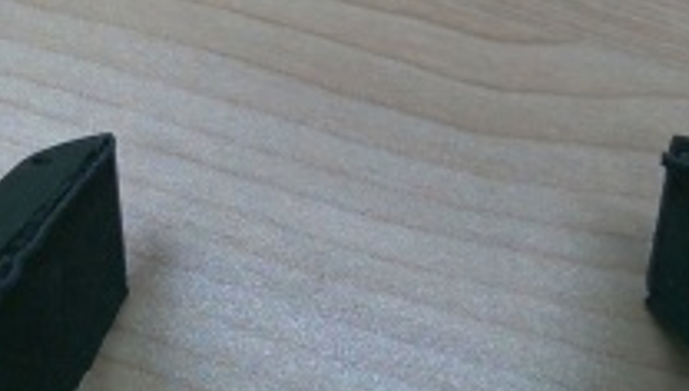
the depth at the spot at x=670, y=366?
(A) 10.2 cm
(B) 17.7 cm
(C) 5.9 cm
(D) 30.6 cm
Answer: A
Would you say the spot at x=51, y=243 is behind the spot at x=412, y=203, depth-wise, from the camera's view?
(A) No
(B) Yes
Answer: A
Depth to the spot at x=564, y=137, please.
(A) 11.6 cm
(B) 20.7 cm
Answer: A
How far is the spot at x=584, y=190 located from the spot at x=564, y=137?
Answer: 0.9 cm.
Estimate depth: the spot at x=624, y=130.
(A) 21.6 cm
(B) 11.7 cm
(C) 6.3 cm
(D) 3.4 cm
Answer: B
